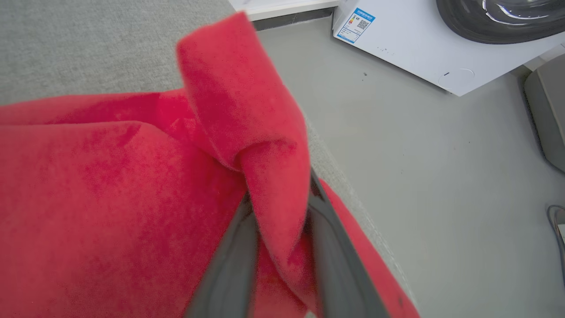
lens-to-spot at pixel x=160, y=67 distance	14.5 centimeters
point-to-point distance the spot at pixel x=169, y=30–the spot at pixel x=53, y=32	7.0 centimeters
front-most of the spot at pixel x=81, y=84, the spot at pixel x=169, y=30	the spot at pixel x=81, y=84
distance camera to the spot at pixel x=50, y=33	12.6 centimeters
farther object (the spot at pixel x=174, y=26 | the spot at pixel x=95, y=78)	the spot at pixel x=174, y=26
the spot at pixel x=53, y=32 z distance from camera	12.7 centimeters
